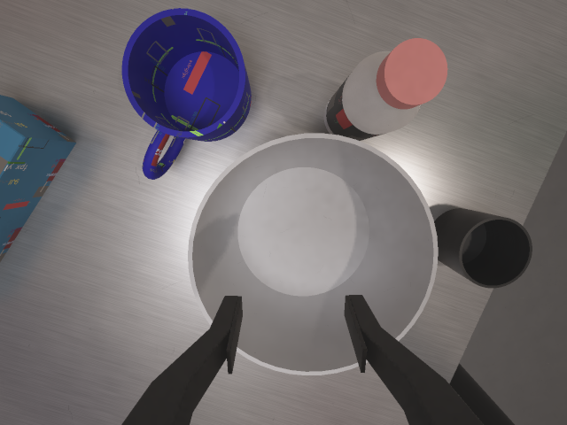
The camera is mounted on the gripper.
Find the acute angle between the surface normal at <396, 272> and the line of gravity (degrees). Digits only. 79
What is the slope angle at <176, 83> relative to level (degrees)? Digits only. 0
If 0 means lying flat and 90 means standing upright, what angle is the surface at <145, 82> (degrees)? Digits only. 89
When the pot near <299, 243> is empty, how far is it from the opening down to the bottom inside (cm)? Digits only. 8.7
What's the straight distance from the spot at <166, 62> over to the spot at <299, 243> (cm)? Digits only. 19.3
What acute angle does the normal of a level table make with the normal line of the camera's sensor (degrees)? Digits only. 9
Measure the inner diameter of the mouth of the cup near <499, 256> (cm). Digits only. 5.5
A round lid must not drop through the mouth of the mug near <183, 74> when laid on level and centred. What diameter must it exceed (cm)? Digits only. 7.5
